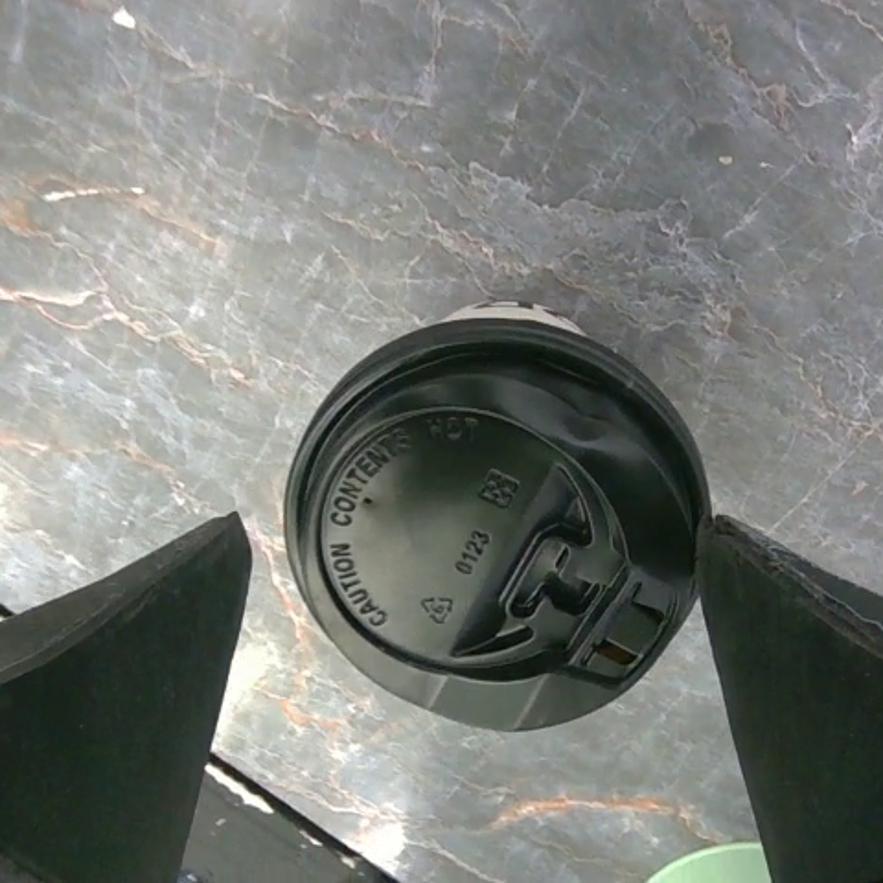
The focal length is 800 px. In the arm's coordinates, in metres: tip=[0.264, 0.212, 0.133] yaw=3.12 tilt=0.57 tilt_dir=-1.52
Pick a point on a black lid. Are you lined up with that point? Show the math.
Black lid: at (501, 495)
Spot straight below the gripper: (470, 527)
Gap right in the image ~ 0.006 m
Gap up in the image ~ 0.007 m
Image right, in the arm's axes = (cos(yaw), sin(yaw)) = (cos(3.12), sin(3.12)) = (-1.000, 0.022)
Image up, in the arm's axes = (-sin(yaw), cos(yaw)) = (-0.022, -1.000)
Move = gap right * image right + gap up * image up = 0.006 * (-1.000, 0.022) + 0.007 * (-0.022, -1.000) = (-0.006, -0.007) m
Goal = tip + move = (0.264, 0.212) + (-0.006, -0.007) = (0.258, 0.205) m
Distance to move = sqrt((-0.006)**2 + (-0.007)**2) = 0.009 m
Lined up (within 0.02 m)? 0.009 < 0.02, so yes
